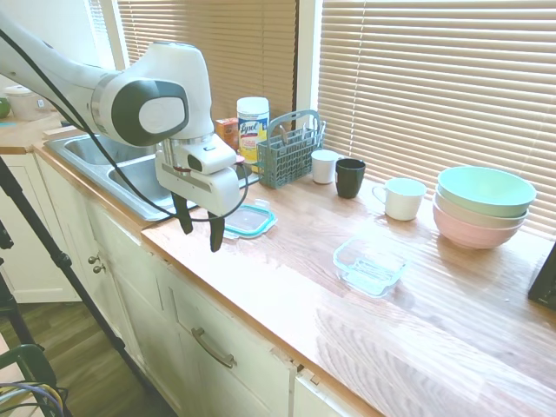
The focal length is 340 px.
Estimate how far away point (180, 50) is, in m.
0.468
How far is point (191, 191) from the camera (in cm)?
59.4
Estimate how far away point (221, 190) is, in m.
0.530
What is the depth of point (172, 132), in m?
0.468
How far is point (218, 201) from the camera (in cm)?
54.9
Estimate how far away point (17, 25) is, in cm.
38.9
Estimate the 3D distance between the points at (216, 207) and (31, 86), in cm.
29.1
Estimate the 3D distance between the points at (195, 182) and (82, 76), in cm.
21.7
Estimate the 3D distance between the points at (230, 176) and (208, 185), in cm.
4.4
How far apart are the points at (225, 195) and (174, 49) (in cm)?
21.9
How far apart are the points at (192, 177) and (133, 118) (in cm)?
17.0
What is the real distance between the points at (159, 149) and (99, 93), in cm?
18.7
